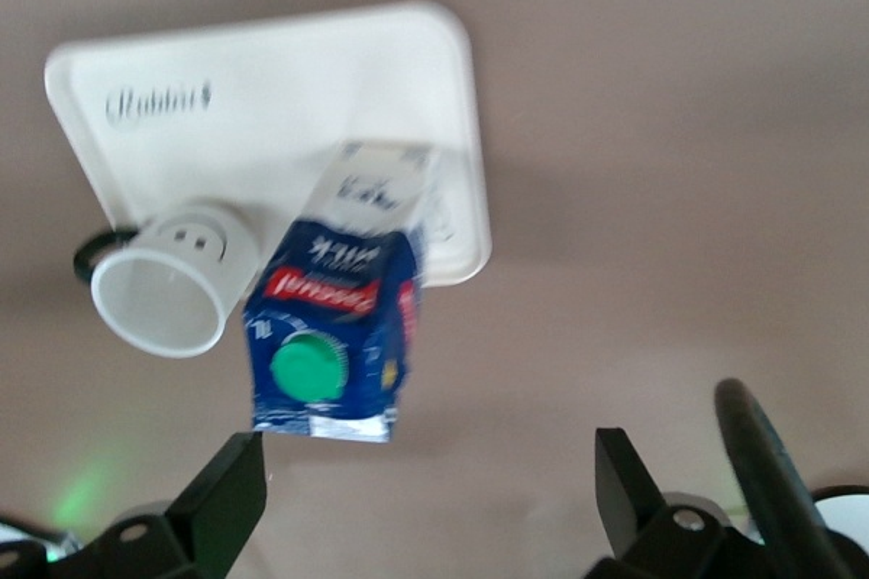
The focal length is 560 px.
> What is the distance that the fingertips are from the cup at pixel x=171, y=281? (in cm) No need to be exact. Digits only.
36
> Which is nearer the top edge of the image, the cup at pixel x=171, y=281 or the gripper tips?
the cup at pixel x=171, y=281
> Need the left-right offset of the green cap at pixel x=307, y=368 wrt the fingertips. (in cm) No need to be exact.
6 to the left
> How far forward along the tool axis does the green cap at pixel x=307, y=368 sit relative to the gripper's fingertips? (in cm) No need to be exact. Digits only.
10
